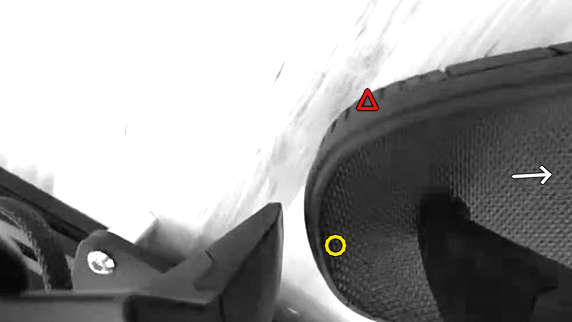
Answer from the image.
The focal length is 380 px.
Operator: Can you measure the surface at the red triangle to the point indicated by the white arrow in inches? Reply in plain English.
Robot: The estimated distance from the point indicated by the white arrow to the surface at the red triangle is 2 in.
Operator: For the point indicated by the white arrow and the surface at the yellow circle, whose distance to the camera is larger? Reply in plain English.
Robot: Between the surface at the yellow circle and the point indicated by the white arrow, the one that lies farther from the camera is the surface at the yellow circle.
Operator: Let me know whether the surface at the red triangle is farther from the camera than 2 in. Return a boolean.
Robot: true
